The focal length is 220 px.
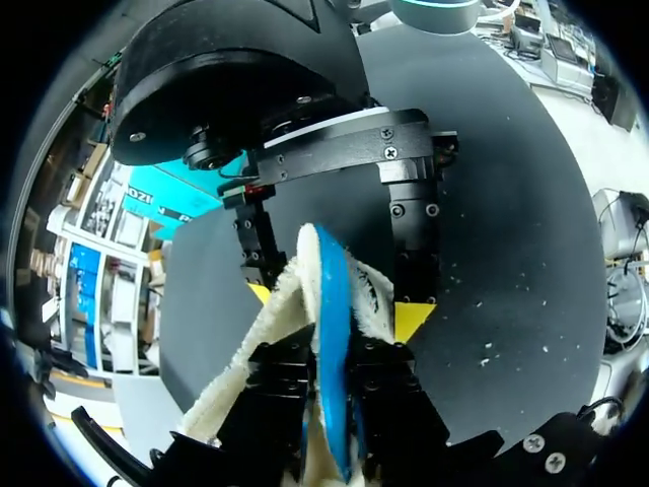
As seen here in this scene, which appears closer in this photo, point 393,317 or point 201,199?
point 393,317

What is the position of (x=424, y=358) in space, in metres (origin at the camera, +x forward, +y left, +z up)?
(0.108, -0.057, -0.066)

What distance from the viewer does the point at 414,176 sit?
0.069 metres

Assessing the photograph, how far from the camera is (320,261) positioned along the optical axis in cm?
10.1

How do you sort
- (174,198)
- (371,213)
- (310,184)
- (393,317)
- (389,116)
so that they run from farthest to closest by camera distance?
(174,198), (310,184), (371,213), (393,317), (389,116)

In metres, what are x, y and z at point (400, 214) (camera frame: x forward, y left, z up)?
(0.079, -0.027, 0.013)

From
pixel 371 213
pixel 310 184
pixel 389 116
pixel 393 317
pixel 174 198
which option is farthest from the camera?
pixel 174 198

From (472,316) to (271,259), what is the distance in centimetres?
13.0

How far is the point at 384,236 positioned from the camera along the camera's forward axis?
0.143 metres

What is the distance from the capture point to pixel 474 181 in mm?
121

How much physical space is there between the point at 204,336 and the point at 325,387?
0.214 metres

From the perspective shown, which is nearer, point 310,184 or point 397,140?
point 397,140

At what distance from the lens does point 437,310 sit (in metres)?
0.113

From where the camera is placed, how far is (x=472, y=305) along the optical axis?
0.104m

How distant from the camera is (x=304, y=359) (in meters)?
0.073

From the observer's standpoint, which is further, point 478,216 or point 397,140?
point 478,216

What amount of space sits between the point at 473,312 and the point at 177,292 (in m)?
0.378

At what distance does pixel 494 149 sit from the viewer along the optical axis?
11.6 centimetres

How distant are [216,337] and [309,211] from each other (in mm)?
173

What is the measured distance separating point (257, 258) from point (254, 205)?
0.110 feet

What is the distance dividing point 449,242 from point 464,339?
60mm

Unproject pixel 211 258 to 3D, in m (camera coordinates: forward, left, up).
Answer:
(0.245, 0.152, -0.011)

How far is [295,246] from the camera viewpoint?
18.0 cm
